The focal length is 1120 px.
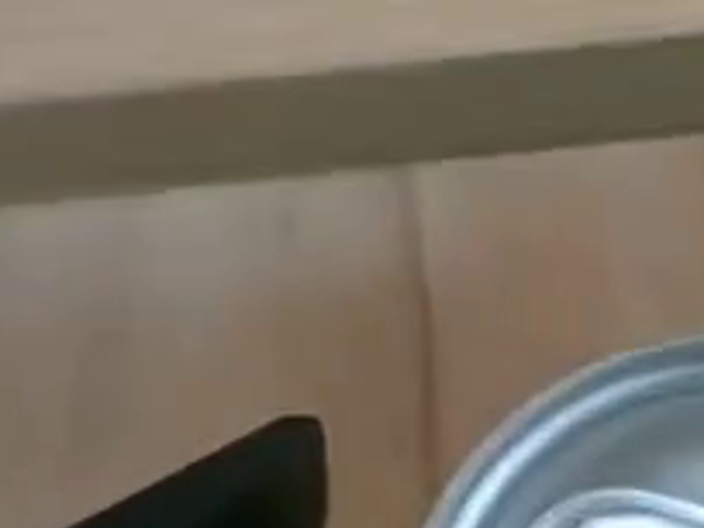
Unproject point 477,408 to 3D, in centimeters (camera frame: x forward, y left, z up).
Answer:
(23.5, -2.7, -3.0)

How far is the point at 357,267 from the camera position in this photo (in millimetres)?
264

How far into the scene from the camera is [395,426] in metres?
0.236

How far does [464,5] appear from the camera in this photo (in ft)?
0.309

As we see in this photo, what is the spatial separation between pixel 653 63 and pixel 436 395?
156mm

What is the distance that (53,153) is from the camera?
9.9cm

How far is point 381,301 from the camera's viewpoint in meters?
0.257

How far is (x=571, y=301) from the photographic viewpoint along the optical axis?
0.813ft

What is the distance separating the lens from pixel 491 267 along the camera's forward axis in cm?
25.7

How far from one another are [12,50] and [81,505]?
0.157 meters

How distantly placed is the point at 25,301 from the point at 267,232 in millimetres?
56

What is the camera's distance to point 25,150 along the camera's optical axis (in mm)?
98

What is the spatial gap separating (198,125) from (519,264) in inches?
6.65

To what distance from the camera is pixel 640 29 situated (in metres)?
0.089

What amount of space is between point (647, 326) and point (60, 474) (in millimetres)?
126

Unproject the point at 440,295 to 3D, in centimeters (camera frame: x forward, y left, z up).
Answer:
(25.5, -2.1, -0.7)

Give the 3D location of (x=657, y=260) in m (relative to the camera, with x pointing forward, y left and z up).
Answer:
(0.250, -0.071, 0.001)
